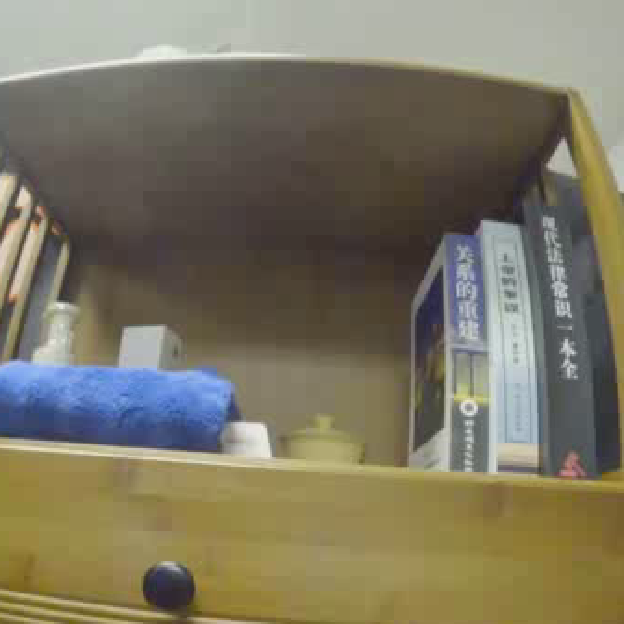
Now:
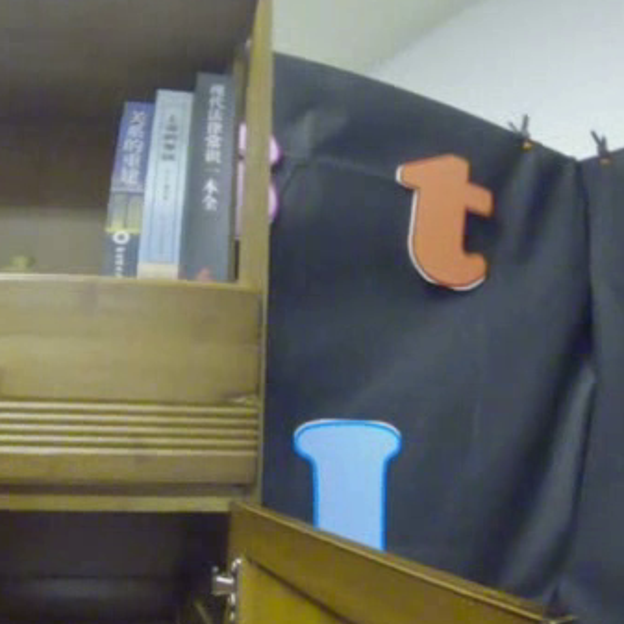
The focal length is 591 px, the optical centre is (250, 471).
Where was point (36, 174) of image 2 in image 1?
[314, 308]
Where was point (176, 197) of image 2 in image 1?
[528, 360]
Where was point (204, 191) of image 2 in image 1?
[561, 354]
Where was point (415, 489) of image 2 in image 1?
out of view
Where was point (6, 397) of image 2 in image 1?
out of view
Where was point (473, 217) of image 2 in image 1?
out of view
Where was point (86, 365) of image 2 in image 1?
[491, 589]
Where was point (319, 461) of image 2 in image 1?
out of view
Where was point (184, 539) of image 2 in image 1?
out of view
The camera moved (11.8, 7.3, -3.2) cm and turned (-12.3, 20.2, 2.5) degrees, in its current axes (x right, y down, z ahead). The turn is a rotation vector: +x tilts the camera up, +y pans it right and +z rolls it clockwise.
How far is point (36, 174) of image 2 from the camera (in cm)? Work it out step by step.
Match in image 1: (314, 308)
Lens distortion: too large to triangulate
Depth by eye ≈ 66.8 cm
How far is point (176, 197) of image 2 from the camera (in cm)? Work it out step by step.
Match in image 1: (528, 360)
Lens distortion: too large to triangulate
Depth by eye ≈ 46.2 cm
